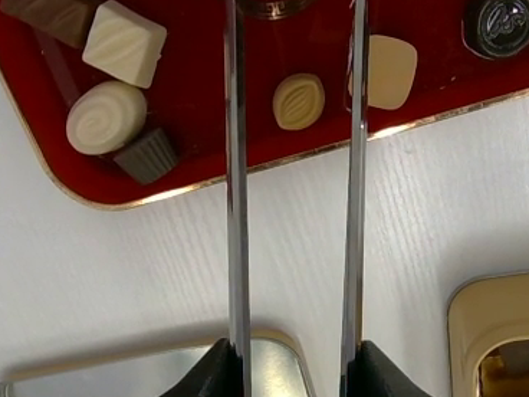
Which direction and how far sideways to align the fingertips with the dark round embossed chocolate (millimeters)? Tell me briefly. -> 81 mm to the right, more or less.
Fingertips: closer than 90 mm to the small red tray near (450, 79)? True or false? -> false
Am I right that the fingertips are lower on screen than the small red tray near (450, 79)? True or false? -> True.
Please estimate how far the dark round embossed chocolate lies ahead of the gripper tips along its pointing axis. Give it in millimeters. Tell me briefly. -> About 131 mm, forward only.
